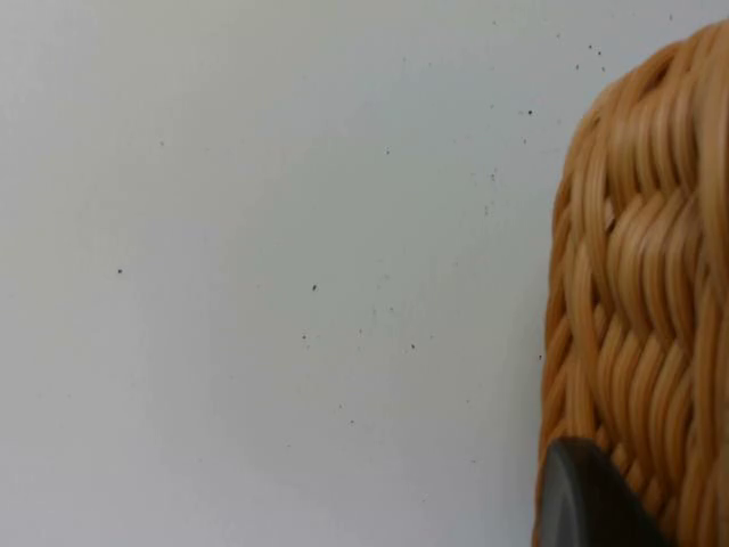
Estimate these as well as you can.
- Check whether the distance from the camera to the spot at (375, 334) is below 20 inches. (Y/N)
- Y
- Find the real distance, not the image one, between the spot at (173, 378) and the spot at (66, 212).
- The Euclidean distance from the spot at (173, 378) to the spot at (66, 212) measures 1.9 inches.
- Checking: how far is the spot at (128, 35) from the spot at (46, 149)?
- Going straight from the spot at (128, 35) to the spot at (46, 149) covers 1.4 inches.
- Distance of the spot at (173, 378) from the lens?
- Along the camera's viewing axis, the spot at (173, 378) is 7.2 inches out.
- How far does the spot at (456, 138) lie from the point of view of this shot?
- The distance from the camera to the spot at (456, 138) is 8.4 inches.
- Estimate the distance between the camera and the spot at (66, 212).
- The camera is separated from the spot at (66, 212) by 6.7 inches.
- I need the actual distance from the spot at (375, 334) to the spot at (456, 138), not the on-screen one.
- The direct distance between the spot at (375, 334) and the spot at (456, 138) works out to 2.5 inches.
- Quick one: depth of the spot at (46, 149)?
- From where the picture was taken, the spot at (46, 149) is about 6.6 inches away.
